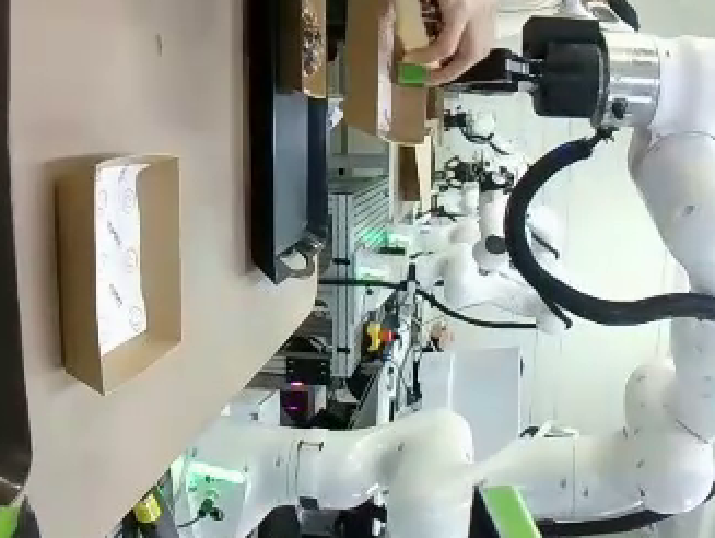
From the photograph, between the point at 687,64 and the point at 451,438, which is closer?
the point at 687,64

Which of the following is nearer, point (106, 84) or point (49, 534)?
point (49, 534)

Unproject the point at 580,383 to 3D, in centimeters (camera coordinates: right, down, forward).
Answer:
(124.1, 63.2, 425.8)

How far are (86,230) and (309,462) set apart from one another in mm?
696

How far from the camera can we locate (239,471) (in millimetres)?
1072

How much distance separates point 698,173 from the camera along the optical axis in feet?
2.105

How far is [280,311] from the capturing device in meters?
1.019

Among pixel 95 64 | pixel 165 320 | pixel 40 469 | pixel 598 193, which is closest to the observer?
pixel 40 469

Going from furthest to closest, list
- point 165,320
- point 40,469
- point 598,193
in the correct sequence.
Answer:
point 598,193, point 165,320, point 40,469

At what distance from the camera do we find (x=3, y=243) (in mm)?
367

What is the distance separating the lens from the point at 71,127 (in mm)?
486

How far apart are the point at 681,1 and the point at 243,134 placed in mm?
4817

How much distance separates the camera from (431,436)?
108.6 cm

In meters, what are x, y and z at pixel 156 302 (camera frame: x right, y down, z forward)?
(-0.152, 0.026, 0.588)

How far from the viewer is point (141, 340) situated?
0.575 metres

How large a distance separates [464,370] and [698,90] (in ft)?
7.725

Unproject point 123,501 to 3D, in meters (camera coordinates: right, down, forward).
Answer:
(-0.177, 0.180, 0.573)

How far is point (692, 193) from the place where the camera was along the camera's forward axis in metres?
0.643

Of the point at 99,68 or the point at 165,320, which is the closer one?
the point at 99,68

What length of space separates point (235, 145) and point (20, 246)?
15.65 inches

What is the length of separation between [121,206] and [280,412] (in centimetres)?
233.6

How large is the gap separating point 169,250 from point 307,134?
1.572 feet

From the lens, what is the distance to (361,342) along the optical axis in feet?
8.991
